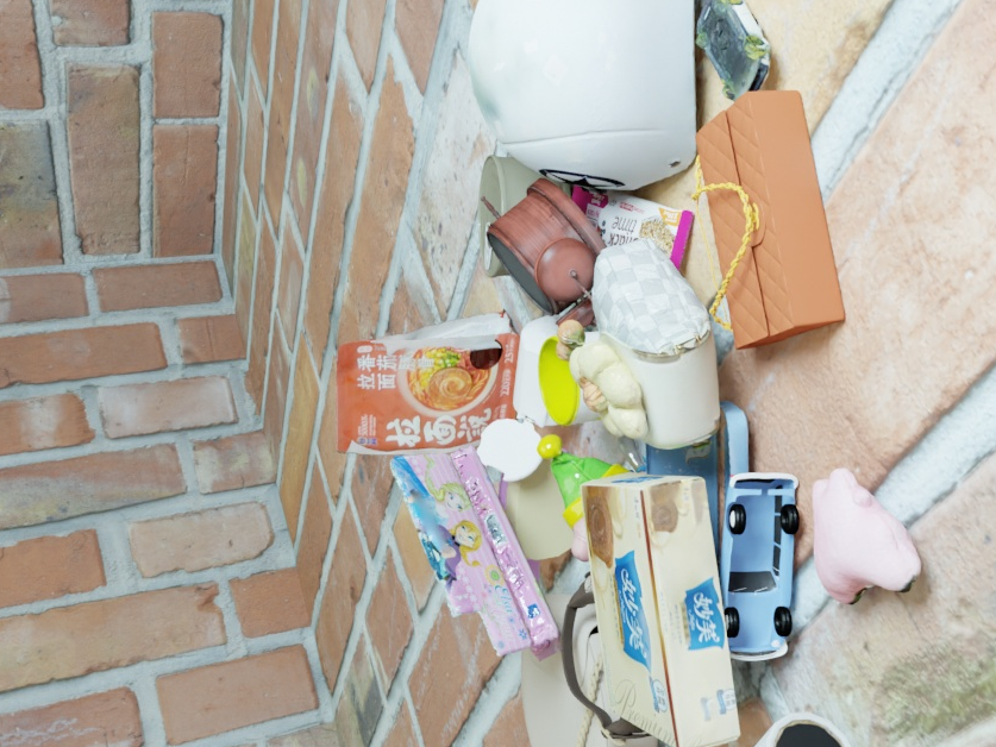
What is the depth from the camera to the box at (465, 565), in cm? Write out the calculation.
Edges: (428, 451), (521, 651)
Actual size across the line of sight ≈ 22.4 cm
Size in the image = sqrt((521 - 428)^2 + (651 - 451)^2) = 221 px
Focal length ≈ 1090 px
Distance from the camera = focal length * actual size / size in the image = 1090 * 22.4 / 221 = 110.5 cm
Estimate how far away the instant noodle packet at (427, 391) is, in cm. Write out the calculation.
Edges: (336, 383), (515, 383)
Actual size across the line of sight ≈ 21.8 cm
Size in the image = 515 - 336 = 179 px
Distance from the camera = focal length * actual size / size in the image = 1090 * 21.8 / 179 = 132.7 cm
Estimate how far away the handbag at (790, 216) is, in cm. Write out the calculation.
Edges: (742, 95), (791, 336)
Actual size across the line of sight ≈ 18.5 cm
Size in the image = sqrt((791 - 742)^2 + (336 - 95)^2) = 246 px
Distance from the camera = focal length * actual size / size in the image = 1090 * 18.5 / 246 = 82.0 cm
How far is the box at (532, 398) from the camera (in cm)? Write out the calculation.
Edges: (560, 325), (504, 476)
Actual size across the line of sight ≈ 16.9 cm
Size in the image = sqrt((560 - 504)^2 + (476 - 325)^2) = 161 px
Distance from the camera = focal length * actual size / size in the image = 1090 * 16.9 / 161 = 114.4 cm
